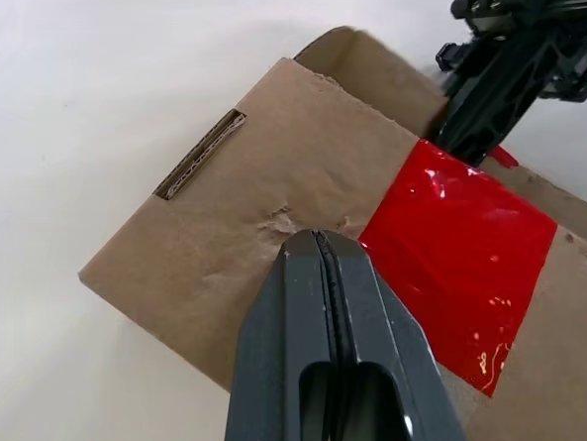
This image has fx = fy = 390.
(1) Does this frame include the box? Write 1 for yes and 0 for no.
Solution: 1
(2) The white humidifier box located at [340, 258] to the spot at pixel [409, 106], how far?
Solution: not in this picture
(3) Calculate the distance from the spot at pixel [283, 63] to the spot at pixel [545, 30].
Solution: around 10.4 centimeters
